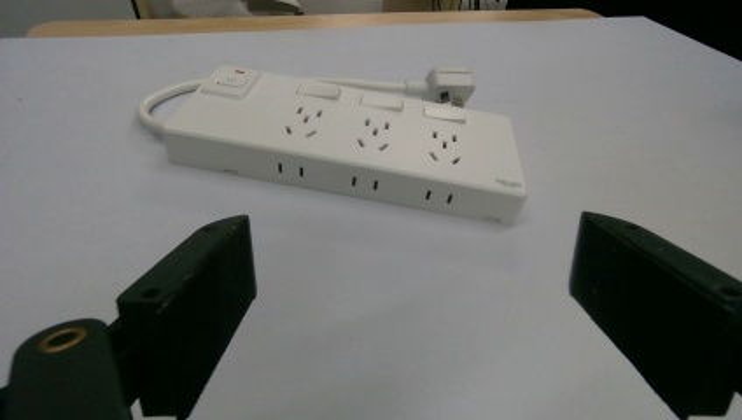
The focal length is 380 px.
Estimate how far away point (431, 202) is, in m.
0.224
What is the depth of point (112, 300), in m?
0.162
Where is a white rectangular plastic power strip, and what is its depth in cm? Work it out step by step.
Location: (305, 133)
Edge pixels: (177, 109), (523, 173)
Size in pixels = √((523 − 177)² + (173 − 109)²) = 352 px
Physical size ≈ 21.2 cm
Distance from the camera = focal length × physical size / size in pixels = 380 × 21.2 / 352 = 22.9 cm
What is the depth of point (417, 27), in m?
0.443
